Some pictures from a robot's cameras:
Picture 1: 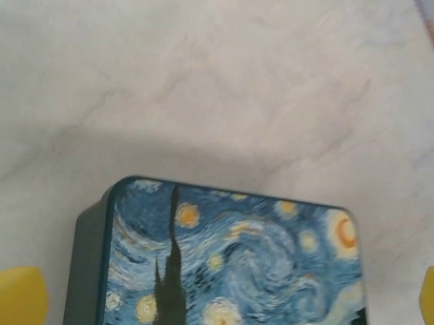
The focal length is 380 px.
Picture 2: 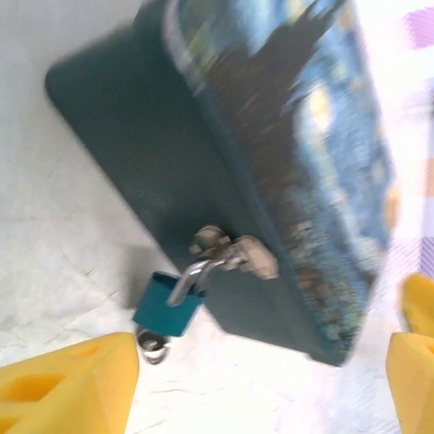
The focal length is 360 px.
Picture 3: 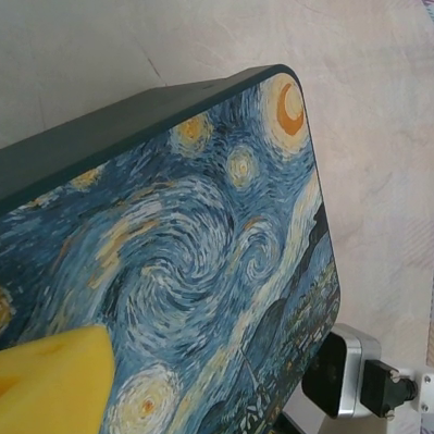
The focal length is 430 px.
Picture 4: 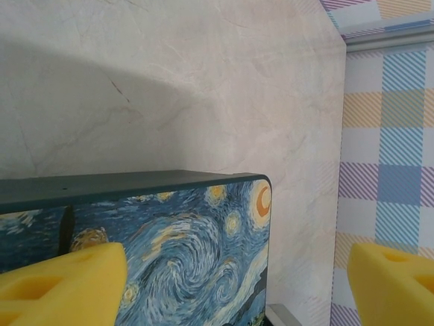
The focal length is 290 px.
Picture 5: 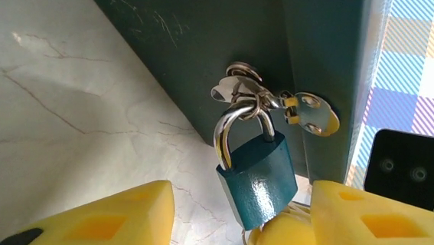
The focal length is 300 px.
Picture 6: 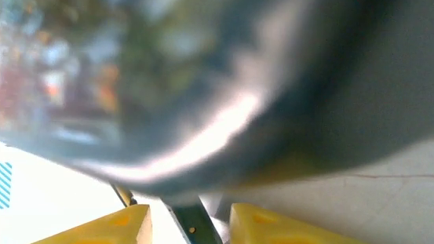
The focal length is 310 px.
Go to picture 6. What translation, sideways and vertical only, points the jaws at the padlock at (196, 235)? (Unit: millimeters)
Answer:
Needs 2 mm to the right and 7 mm down to point at the padlock at (196, 235).
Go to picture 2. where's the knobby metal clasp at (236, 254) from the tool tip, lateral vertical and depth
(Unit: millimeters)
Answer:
Travel 9 mm to the left, 1 mm up and 47 mm forward.
